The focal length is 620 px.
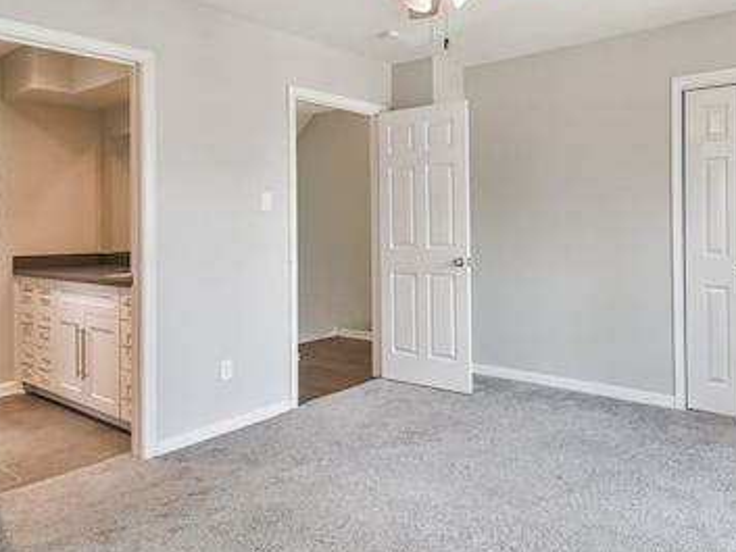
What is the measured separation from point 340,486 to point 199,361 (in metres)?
1.17

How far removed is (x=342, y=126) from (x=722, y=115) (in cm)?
377

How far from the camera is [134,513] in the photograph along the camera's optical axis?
278 cm

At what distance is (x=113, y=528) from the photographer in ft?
8.75

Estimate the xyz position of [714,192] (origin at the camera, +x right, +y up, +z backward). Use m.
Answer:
(2.05, 0.49, -3.35)

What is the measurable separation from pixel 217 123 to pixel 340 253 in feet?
9.90

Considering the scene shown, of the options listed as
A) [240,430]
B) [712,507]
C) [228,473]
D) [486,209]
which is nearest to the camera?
[712,507]

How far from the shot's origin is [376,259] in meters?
4.69

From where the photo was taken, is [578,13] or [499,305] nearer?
[578,13]

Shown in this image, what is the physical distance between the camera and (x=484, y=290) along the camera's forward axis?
4.58 m

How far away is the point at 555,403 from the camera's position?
3.85m

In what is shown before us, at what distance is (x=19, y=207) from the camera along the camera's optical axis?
4.91 metres

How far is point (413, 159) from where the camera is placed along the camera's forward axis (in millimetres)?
4307

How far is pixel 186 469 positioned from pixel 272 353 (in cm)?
91

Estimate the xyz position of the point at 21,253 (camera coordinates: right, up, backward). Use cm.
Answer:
(-245, 20, -494)

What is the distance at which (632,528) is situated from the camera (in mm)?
2301

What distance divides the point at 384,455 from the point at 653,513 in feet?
4.29

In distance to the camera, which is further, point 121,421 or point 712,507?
point 121,421

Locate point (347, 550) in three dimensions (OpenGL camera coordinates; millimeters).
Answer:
(-52, -968, -2328)

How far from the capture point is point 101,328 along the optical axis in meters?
3.95

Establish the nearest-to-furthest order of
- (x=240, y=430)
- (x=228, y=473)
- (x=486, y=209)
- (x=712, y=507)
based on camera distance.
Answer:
(x=712, y=507)
(x=228, y=473)
(x=240, y=430)
(x=486, y=209)

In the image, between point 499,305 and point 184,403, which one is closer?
point 184,403

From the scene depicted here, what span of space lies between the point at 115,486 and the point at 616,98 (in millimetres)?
3461
